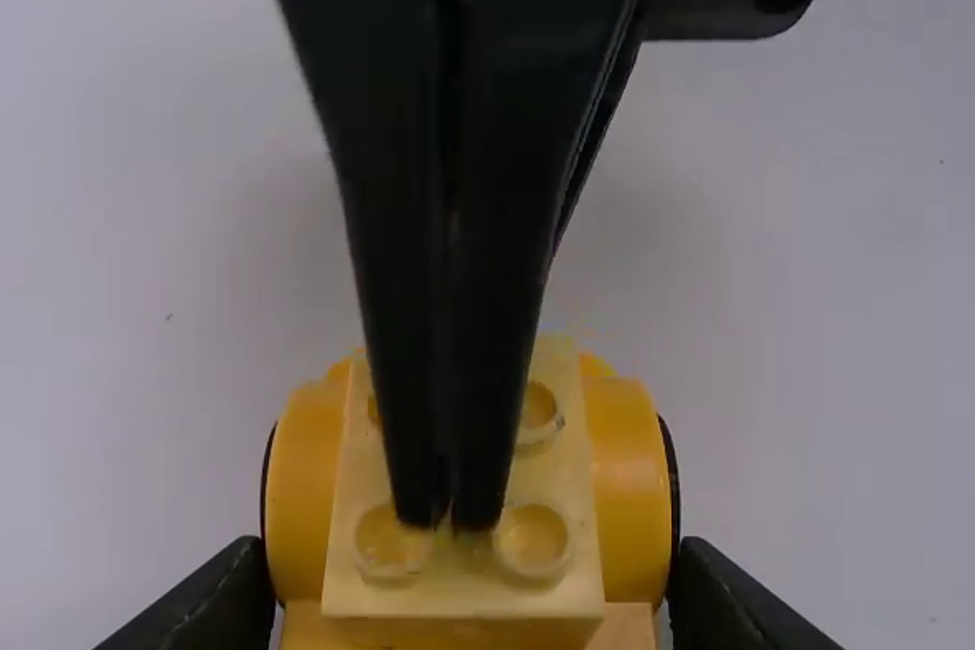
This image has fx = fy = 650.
Along the viewing direction, how far away is the pale yellow brick seen at (466,599), in cm? Answer in JSON.
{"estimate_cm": 7.1}
